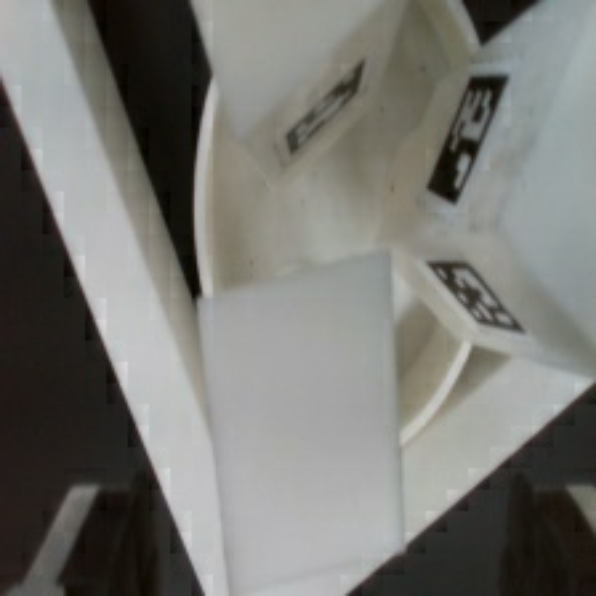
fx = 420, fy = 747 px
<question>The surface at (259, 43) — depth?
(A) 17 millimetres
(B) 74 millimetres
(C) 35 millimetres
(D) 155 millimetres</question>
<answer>(B) 74 millimetres</answer>
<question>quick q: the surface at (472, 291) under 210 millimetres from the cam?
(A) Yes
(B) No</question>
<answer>(A) Yes</answer>
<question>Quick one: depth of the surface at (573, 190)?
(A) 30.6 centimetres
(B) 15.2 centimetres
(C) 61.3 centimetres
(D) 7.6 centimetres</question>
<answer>(D) 7.6 centimetres</answer>
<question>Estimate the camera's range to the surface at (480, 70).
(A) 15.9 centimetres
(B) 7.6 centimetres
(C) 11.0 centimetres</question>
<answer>(C) 11.0 centimetres</answer>
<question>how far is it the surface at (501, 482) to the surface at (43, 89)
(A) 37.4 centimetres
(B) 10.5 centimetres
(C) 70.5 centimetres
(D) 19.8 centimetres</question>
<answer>(D) 19.8 centimetres</answer>
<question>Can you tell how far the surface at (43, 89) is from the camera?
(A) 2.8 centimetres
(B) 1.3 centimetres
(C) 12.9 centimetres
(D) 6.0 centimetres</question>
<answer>(C) 12.9 centimetres</answer>
